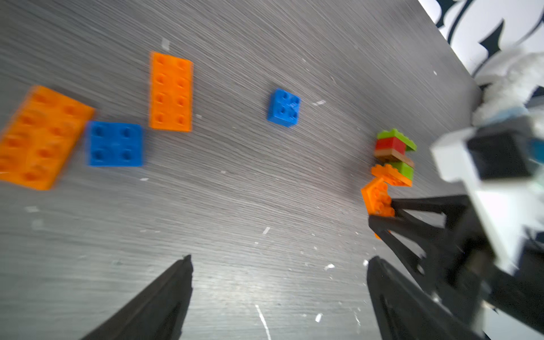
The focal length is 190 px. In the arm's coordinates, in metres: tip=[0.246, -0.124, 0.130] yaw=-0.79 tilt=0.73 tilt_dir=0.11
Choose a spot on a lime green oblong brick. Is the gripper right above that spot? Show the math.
Lime green oblong brick: pixel (386, 133)
Going straight down, the gripper lands at: (221, 225)
Offset right in the image ~ 0.253 m
Offset up in the image ~ 0.113 m
Image right, in the arm's axes = (cos(yaw), sin(yaw)) = (cos(-0.79), sin(-0.79)) = (0.704, -0.710)
Image up, in the arm's axes = (-sin(yaw), cos(yaw)) = (0.710, 0.704)
Move = offset right * image right + offset up * image up = 0.253 * (0.704, -0.710) + 0.113 * (0.710, 0.704) = (0.258, -0.100) m
Target = tip + move = (0.246, -0.124) + (0.258, -0.100) = (0.504, -0.224) m
Length of the move = sqrt(0.258**2 + (-0.100)**2) = 0.277 m
Lined up (within 0.02 m)? 0.277 >= 0.02, so no
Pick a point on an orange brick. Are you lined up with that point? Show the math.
Orange brick: pixel (170, 101)
Going straight down, the gripper lands at: (221, 225)
Offset right in the image ~ -0.050 m
Offset up in the image ~ 0.110 m
Image right, in the arm's axes = (cos(yaw), sin(yaw)) = (cos(-0.79), sin(-0.79)) = (0.704, -0.710)
Image up, in the arm's axes = (-sin(yaw), cos(yaw)) = (0.710, 0.704)
Move = offset right * image right + offset up * image up = -0.050 * (0.704, -0.710) + 0.110 * (0.710, 0.704) = (0.043, 0.113) m
Target = tip + move = (0.246, -0.124) + (0.043, 0.113) = (0.289, -0.011) m
Length of the move = sqrt(0.043**2 + 0.113**2) = 0.121 m
Lined up (within 0.02 m)? 0.121 >= 0.02, so no
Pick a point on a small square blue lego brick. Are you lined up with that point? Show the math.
Small square blue lego brick: pixel (114, 139)
Going straight down, the gripper lands at: (221, 225)
Offset right in the image ~ -0.087 m
Offset up in the image ~ 0.072 m
Image right, in the arm's axes = (cos(yaw), sin(yaw)) = (cos(-0.79), sin(-0.79)) = (0.704, -0.710)
Image up, in the arm's axes = (-sin(yaw), cos(yaw)) = (0.710, 0.704)
Move = offset right * image right + offset up * image up = -0.087 * (0.704, -0.710) + 0.072 * (0.710, 0.704) = (-0.010, 0.112) m
Target = tip + move = (0.246, -0.124) + (-0.010, 0.112) = (0.236, -0.012) m
Length of the move = sqrt((-0.010)**2 + 0.112**2) = 0.112 m
Lined up (within 0.02 m)? 0.112 >= 0.02, so no
